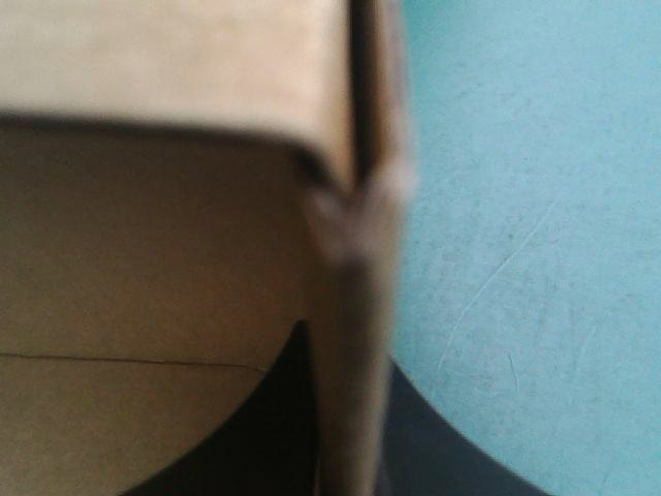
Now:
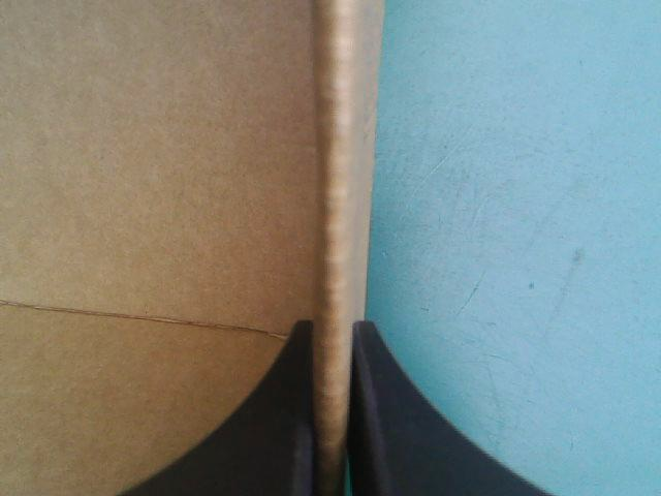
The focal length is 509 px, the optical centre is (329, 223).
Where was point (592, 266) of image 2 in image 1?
out of view
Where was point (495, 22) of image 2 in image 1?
[554, 34]
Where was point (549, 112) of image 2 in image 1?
out of view
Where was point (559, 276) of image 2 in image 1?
out of view
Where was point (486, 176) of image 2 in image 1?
[568, 273]
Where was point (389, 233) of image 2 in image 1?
hidden
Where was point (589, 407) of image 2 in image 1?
out of view
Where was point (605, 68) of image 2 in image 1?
out of view
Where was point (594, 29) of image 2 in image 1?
out of view
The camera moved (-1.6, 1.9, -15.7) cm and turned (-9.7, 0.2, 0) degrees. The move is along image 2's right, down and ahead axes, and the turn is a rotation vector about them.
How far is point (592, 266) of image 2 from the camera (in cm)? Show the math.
Match in image 1: out of view, so can't triangulate
Estimated depth ≈ 35.1 cm
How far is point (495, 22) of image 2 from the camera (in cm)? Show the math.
Match in image 1: (554, 34)
Lens distortion: small
Without the rotation = (554, 34) rotated by (9.7, -0.2, 0) degrees = (570, -71)
Parallax in y = -71 − 22 = -93 px
Pixels from centre = -71 − 223 = -294 px
Depth = (focal length × move down − pixels from centre × move ahead) / parallax = (509 × 1.9 − (-294) × (-15.7)) / (-93) = (967.1 − 4615.8) / (-93) = -3648.7 / (-93) = 39.2 cm
